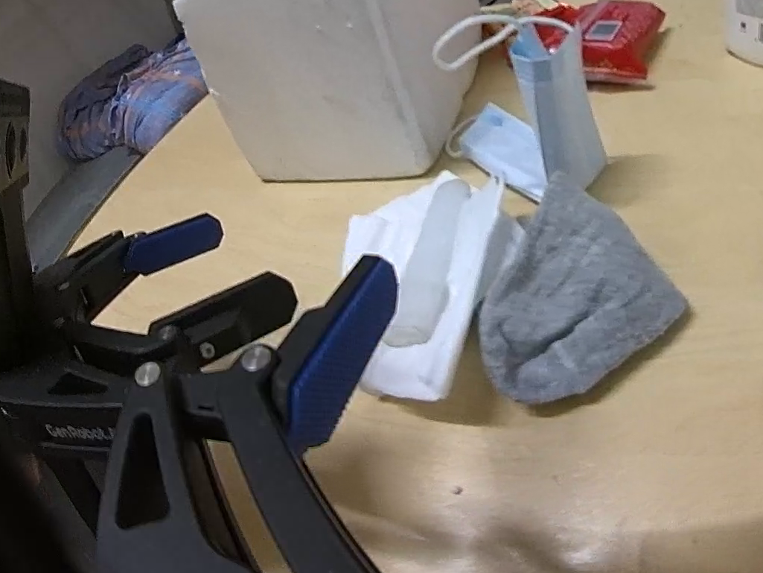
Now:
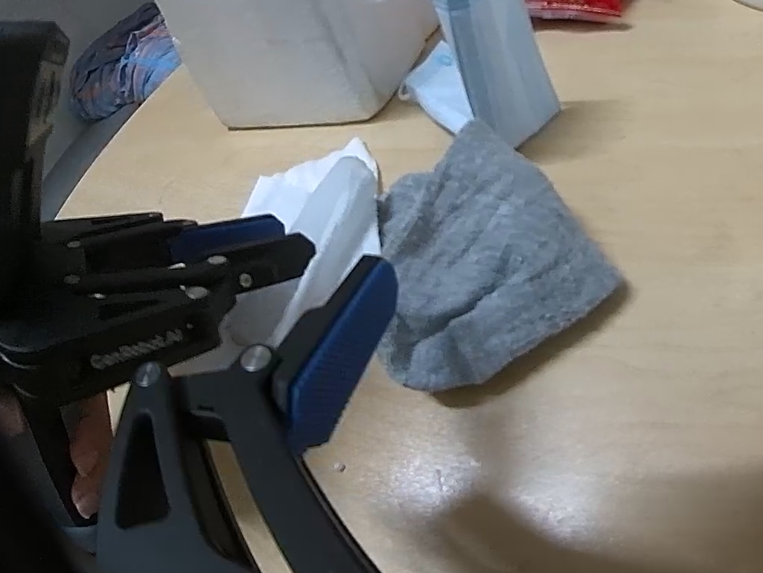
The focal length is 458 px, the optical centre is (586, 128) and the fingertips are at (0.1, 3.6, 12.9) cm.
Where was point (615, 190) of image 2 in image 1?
[671, 230]
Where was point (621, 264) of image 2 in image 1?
[686, 290]
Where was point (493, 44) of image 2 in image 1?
[566, 110]
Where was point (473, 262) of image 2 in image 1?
[569, 293]
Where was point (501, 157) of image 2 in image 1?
[588, 205]
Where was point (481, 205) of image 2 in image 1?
[575, 245]
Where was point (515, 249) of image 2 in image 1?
[609, 281]
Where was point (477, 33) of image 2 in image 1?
[556, 101]
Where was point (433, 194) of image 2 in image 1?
[534, 237]
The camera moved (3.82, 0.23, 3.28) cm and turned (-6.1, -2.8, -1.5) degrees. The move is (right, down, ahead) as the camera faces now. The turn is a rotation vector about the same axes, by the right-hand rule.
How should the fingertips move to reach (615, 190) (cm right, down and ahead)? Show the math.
Same point in image 1: (671, 230)
Lens distortion: small
Corrected for the turn = (671, 230) rotated by (6.1, 2.8, 1.5) degrees = (691, 183)
Disparity in x = 691 − 615 = 76 px
Pixels from centre = 691 − 586 = 105 px
Depth = (focal length × move right − pixels from centre × move ahead) ÷ disparity = (458 × 3.82 − 105 × 3.28) ÷ 76 = (1749.56 − 344.4) ÷ 76 = 1405.16 ÷ 76 = 18.5 cm
Right of the camera = (x − centre x) × depth ÷ focal length = (615 − 586) × 18.5 ÷ 458 = 1.2 cm
Down from the camera = (y − centre y) × depth ÷ focal length = (190 − 128) × 18.5 ÷ 458 = 2.5 cm
From the fingertips = (right, down, depth) − fingertips = (1.2, 2.5, 18.5) − (0.1, 3.6, 12.9) = (1.1, -1.1, 5.6) cm
If I closed now, would that point be between the fingertips? no
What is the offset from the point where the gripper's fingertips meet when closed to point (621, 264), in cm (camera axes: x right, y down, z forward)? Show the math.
Same point in image 1: (686, 290)
Lens distortion: small
Corrected for the turn = (686, 290) rotated by (6.1, 2.8, 1.5) degrees = (703, 241)
Disparity in x = 703 − 621 = 82 px
Pixels from centre = 703 − 586 = 117 px
Depth = (focal length × move right − pixels from centre × move ahead) ÷ disparity = (458 × 3.82 − 117 × 3.28) ÷ 82 = (1749.56 − 383.76) ÷ 82 = 1365.8 ÷ 82 = 16.7 cm
Right of the camera = (x − centre x) × depth ÷ focal length = (621 − 586) × 16.7 ÷ 458 = 1.3 cm
Down from the camera = (y − centre y) × depth ÷ focal length = (264 − 128) × 16.7 ÷ 458 = 5.0 cm
From the fingertips = (right, down, depth) − fingertips = (1.3, 5.0, 16.7) − (0.1, 3.6, 12.9) = (1.2, 1.4, 3.8) cm
If I closed now, would that point be between the fingertips? no
